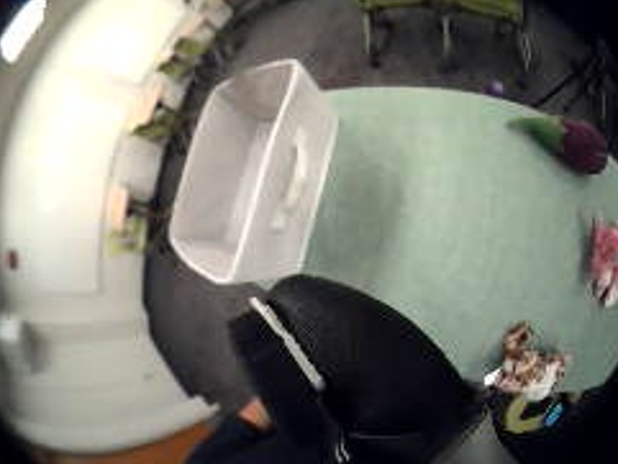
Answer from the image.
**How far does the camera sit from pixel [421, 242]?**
29.5 centimeters

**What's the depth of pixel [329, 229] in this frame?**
35.7 centimeters

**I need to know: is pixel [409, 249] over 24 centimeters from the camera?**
Yes

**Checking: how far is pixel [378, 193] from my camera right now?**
32.8 centimeters

